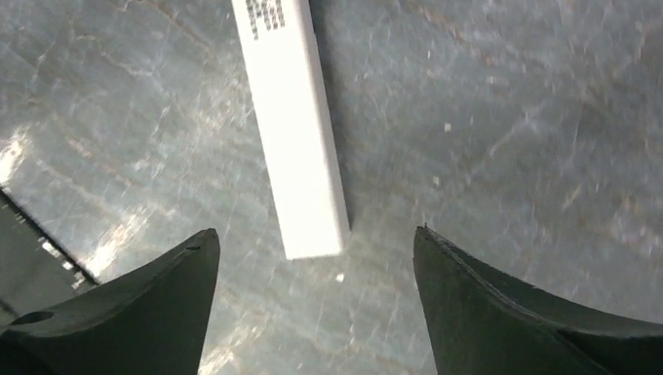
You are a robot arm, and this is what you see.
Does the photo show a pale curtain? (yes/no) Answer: no
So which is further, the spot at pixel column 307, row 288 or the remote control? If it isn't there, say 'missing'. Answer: the spot at pixel column 307, row 288
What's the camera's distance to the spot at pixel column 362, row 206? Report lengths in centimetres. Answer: 21.6 cm
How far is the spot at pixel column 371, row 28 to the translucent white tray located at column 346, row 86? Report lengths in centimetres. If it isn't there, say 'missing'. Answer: missing
